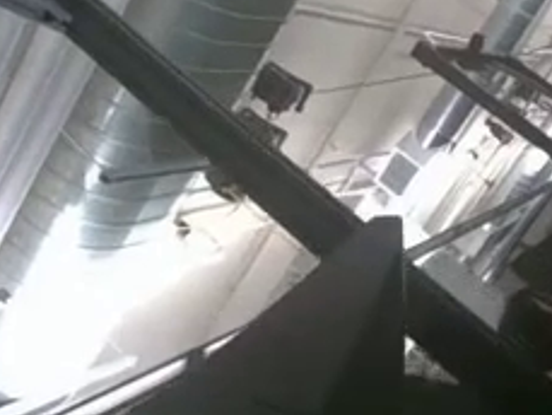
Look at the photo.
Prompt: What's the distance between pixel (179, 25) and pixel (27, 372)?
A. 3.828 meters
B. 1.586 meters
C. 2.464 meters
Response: B. 1.586 meters

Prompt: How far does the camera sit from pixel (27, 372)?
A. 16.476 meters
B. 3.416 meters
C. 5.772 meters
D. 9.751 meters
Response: B. 3.416 meters

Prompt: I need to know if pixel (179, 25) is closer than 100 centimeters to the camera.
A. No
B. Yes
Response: A. No

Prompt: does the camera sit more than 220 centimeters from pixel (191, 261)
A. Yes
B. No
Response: A. Yes

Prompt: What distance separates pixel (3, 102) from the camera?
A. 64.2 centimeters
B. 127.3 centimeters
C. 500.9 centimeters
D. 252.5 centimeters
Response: D. 252.5 centimeters

